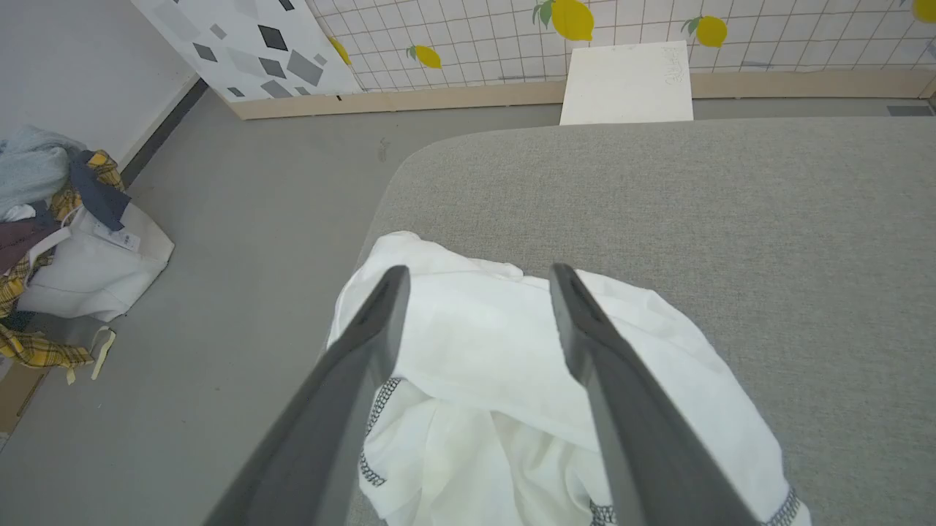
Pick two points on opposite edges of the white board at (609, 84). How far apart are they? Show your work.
Physical span ≈ 21.9 cm
Edges: (566, 87), (689, 80)
Span in pixels = √((689 − 566)² + (87 − 80)²) = 123 px
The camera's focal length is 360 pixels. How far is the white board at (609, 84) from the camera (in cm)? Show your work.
Distance from the camera = focal length × physical span ÷ span in pixels = 360 × 21.9 ÷ 123 = 64.1 cm
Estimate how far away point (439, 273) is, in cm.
24.8
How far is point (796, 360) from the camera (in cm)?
20.6
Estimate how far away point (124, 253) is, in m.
0.91
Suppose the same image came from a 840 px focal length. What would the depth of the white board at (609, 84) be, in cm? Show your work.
Distance from the camera = focal length × physical span ÷ span in pixels = 840 × 21.9 ÷ 123 = 149.6 cm
